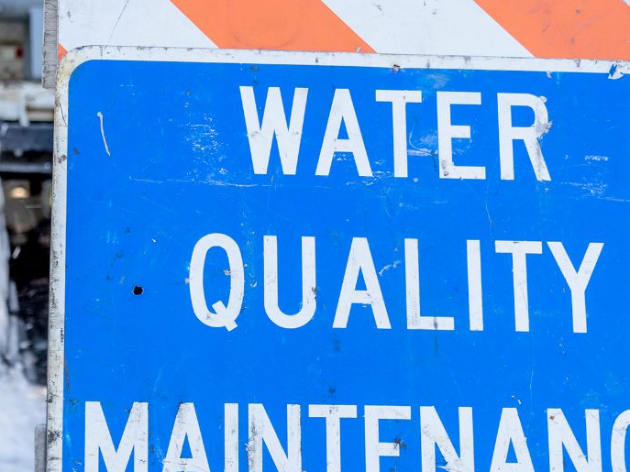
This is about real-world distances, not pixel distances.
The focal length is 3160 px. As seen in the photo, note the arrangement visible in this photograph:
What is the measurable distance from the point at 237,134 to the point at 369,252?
9.0 inches

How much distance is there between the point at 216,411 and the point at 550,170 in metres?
0.56

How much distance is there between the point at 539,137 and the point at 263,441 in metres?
0.56

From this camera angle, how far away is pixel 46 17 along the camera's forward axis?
4.19 metres

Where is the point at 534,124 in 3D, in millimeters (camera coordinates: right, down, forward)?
(282, -144, 4092)

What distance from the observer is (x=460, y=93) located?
4.09 m

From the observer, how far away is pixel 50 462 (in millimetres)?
3785

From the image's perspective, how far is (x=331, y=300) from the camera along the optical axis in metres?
3.96

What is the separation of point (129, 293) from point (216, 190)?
0.18m

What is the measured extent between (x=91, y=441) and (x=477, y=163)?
636 mm

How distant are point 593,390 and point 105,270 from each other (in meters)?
0.62

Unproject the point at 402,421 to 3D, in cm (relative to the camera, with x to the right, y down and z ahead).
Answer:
(11, 23, 389)

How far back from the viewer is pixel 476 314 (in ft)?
13.0

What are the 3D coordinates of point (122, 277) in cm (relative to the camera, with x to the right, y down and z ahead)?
(-24, 5, 393)

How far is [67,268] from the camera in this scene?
3.92m

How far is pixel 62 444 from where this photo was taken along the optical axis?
3.81 m

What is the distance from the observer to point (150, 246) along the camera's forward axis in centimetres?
395

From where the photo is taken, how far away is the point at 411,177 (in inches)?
159
